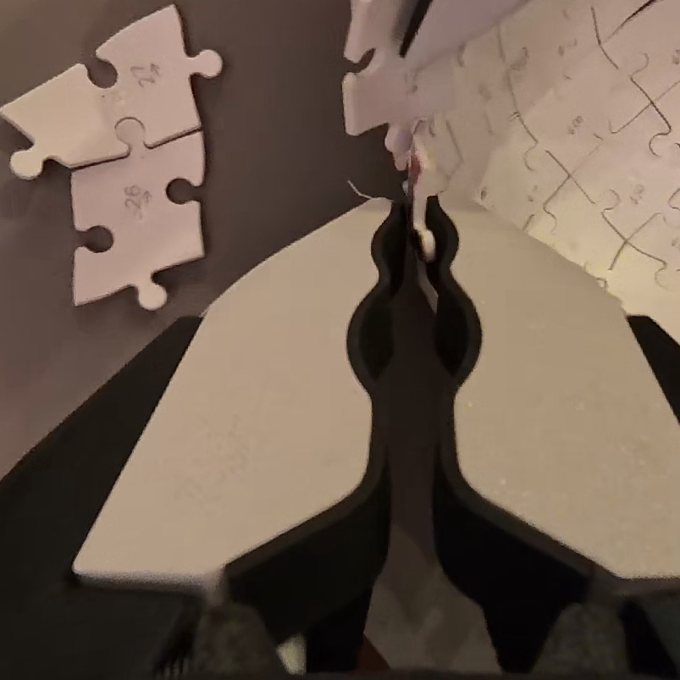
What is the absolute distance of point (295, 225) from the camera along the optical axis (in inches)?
6.31

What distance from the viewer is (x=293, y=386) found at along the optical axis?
85 millimetres

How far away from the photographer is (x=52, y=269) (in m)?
0.146

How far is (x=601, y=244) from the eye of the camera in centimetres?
16.9

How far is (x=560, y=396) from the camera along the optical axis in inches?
3.17

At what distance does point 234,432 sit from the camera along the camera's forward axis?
81 mm

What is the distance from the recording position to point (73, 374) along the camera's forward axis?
151 millimetres
